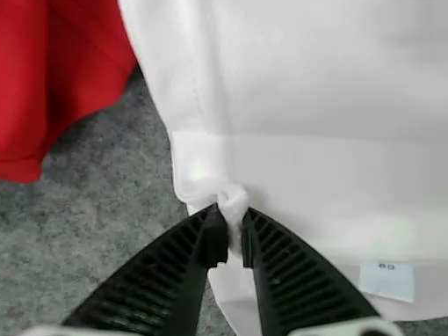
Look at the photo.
<question>Which is farther away in this picture, the red shirt or the small white label?</question>
<answer>The small white label</answer>
<question>Actual length of the small white label, please. Round it.</question>
<answer>2 centimetres</answer>
